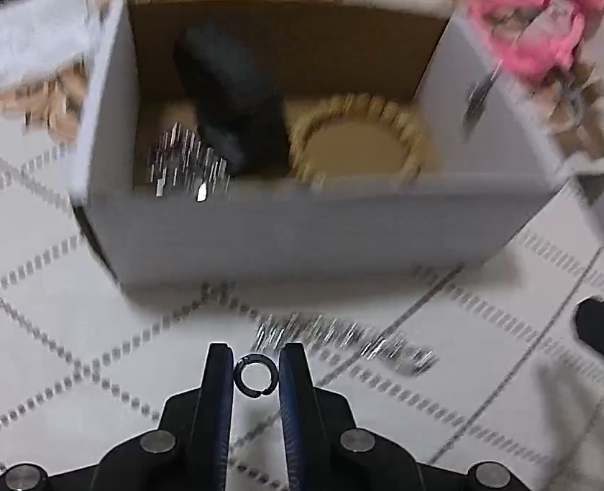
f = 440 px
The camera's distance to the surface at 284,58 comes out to 21.9 cm.
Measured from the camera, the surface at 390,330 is 18.9 cm away.
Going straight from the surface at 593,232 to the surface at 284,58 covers 22.0 cm.
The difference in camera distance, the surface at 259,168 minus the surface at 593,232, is -3.4 cm.
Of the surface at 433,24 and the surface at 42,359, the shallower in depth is the surface at 42,359.
